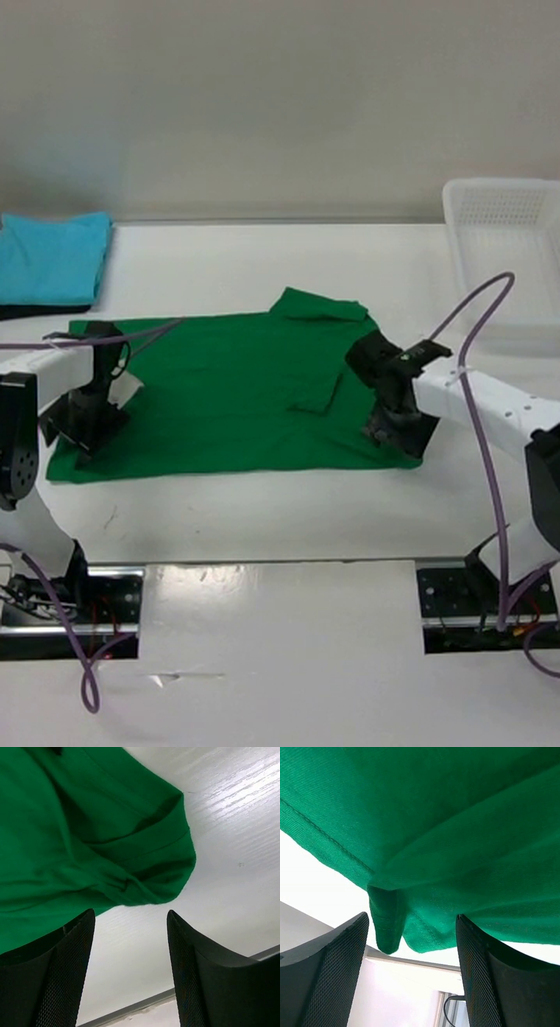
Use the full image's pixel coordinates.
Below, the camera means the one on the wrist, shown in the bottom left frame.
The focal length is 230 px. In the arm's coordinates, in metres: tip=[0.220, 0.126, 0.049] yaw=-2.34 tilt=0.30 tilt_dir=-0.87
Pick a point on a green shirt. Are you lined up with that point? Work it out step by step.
Green shirt: at (17, 834)
Going straight down, the gripper lands at: (130, 888)
Error right in the image ~ -0.073 m
Error up in the image ~ 0.044 m
Image right, in the arm's axes = (cos(yaw), sin(yaw)) = (cos(-2.34), sin(-2.34)) = (-0.696, -0.718)
Image up, in the arm's axes = (-sin(yaw), cos(yaw)) = (0.718, -0.696)
Move = error right * image right + error up * image up = -0.073 * (-0.696, -0.718) + 0.044 * (0.718, -0.696) = (0.082, 0.022) m
New position = tip + move = (0.220, 0.126) + (0.082, 0.022) = (0.302, 0.148) m
Distance to move = sqrt(0.082**2 + 0.022**2) = 0.085 m
Lined up (within 0.02 m)? 0.085 >= 0.02, so no
